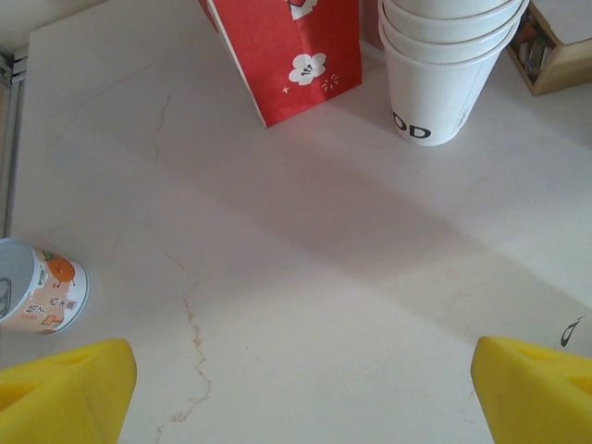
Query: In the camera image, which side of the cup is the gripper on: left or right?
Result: left
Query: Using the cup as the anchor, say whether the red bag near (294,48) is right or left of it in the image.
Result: left
